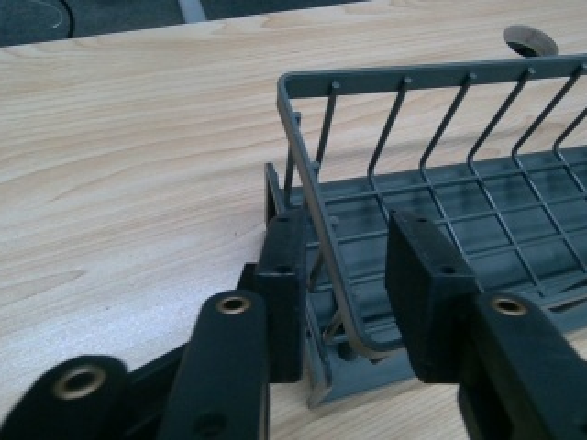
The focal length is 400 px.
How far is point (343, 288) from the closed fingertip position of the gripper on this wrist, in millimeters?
28

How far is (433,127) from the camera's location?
0.27 m

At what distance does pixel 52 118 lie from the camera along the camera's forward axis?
0.24m

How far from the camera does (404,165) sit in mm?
253

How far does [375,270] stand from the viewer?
183 millimetres

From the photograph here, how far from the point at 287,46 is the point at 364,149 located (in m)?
0.11

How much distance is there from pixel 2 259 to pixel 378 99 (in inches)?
9.53

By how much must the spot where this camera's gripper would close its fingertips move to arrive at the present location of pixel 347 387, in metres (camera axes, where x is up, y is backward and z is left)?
(-0.065, -0.057, -0.009)

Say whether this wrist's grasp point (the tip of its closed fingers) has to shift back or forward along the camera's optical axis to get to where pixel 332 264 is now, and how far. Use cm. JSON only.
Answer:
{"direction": "back", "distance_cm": 2.3}

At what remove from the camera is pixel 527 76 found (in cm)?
15.1

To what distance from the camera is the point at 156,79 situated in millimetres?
269

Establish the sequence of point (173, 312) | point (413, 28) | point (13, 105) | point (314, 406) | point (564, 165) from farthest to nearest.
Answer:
point (413, 28), point (13, 105), point (564, 165), point (173, 312), point (314, 406)

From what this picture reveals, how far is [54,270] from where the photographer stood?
19.8cm

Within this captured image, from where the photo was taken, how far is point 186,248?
0.691 feet

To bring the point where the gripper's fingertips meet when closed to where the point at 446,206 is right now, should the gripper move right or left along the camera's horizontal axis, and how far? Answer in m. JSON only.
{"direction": "right", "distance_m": 0.062}

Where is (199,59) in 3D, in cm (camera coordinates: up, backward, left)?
(11.3, -28.2, 6.6)

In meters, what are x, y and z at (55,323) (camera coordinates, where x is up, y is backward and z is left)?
(-0.048, -0.186, 0.109)

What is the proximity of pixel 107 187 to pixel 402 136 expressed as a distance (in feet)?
0.61

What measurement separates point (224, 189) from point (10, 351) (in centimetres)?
12.5

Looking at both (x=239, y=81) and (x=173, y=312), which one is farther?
(x=239, y=81)

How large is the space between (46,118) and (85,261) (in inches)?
4.00

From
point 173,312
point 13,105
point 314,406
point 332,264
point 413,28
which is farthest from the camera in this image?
point 413,28

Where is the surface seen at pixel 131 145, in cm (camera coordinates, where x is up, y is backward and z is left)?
(4.4, -24.0, 9.6)

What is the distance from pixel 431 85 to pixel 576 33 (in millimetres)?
312

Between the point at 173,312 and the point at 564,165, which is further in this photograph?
the point at 564,165

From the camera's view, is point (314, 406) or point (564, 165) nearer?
point (314, 406)

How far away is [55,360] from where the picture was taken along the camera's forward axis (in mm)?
178
